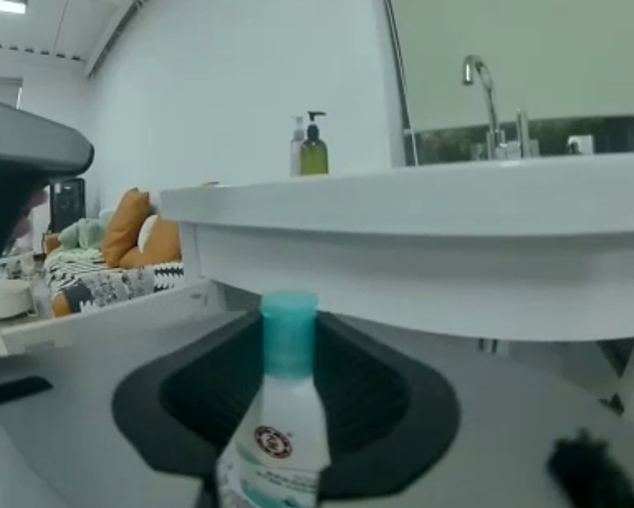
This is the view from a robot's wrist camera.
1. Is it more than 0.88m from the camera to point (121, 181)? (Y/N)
Y
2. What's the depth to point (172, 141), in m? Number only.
1.161
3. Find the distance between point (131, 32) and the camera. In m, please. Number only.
1.368
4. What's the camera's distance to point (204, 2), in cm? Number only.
83.0
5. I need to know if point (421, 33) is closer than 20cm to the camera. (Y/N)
N
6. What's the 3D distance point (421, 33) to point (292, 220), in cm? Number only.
87.7
